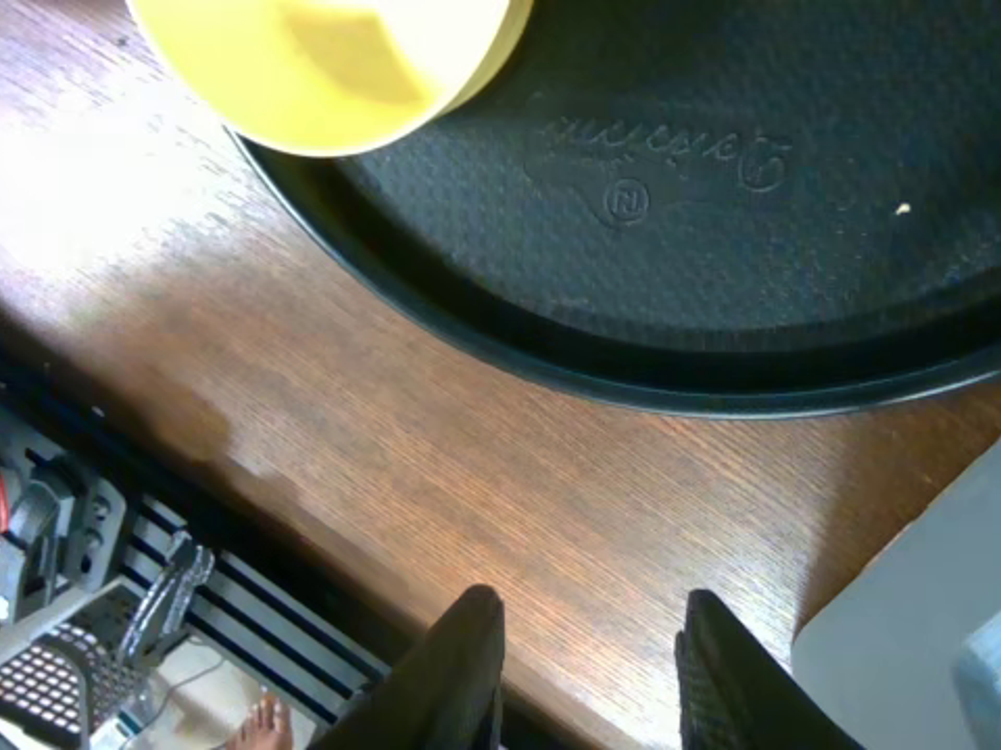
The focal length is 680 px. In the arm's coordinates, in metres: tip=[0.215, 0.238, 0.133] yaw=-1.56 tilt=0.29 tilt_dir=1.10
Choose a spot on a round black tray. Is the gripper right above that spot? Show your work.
Round black tray: at (793, 207)
Spot straight below the gripper: (694, 368)
Error right in the image ≈ 0.027 m
Error up in the image ≈ 0.050 m
Image right, in the arm's axes = (cos(yaw), sin(yaw)) = (cos(-1.56), sin(-1.56)) = (0.011, -1.000)
Image up, in the arm's axes = (-sin(yaw), cos(yaw)) = (1.000, 0.011)
Move = error right × image right + error up × image up = 0.027 × (0.011, -1.000) + 0.050 × (1.000, 0.011) = (0.050, -0.026) m
New position = tip + move = (0.215, 0.238) + (0.050, -0.026) = (0.265, 0.212) m
Length of the move = √(0.050² + (-0.026)²) = 0.056 m
Lined up (within 0.02 m)? 0.056 ≥ 0.02, so no
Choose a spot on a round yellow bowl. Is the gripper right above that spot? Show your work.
Round yellow bowl: at (326, 73)
Spot straight below the gripper: (694, 368)
Error right in the image ≈ -0.120 m
Error up in the image ≈ 0.089 m
Image right, in the arm's axes = (cos(yaw), sin(yaw)) = (cos(-1.56), sin(-1.56)) = (0.011, -1.000)
Image up, in the arm's axes = (-sin(yaw), cos(yaw)) = (1.000, 0.011)
Move = error right × image right + error up × image up = -0.120 × (0.011, -1.000) + 0.089 × (1.000, 0.011) = (0.088, 0.121) m
New position = tip + move = (0.215, 0.238) + (0.088, 0.121) = (0.303, 0.359) m
Length of the move = √(0.088² + 0.121²) = 0.150 m
Lined up (within 0.02 m)? 0.150 ≥ 0.02, so no
